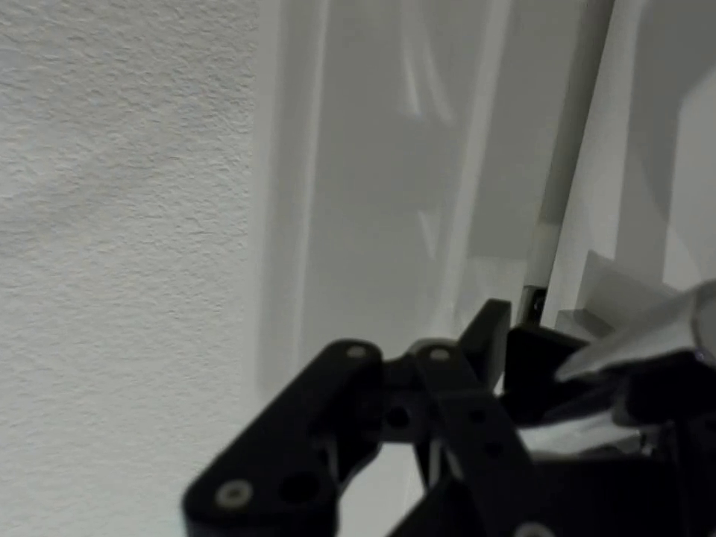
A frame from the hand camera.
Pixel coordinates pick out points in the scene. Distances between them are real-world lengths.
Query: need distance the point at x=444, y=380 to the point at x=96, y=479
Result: Around 325 millimetres.
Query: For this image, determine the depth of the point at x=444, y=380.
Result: Around 113 millimetres.
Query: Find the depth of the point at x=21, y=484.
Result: Around 347 millimetres.
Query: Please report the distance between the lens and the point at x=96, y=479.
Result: Around 358 millimetres.
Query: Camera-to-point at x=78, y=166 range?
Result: Around 294 millimetres.
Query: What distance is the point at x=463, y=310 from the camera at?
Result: Around 216 millimetres.
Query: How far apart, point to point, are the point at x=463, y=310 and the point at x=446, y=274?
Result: Around 17 millimetres.
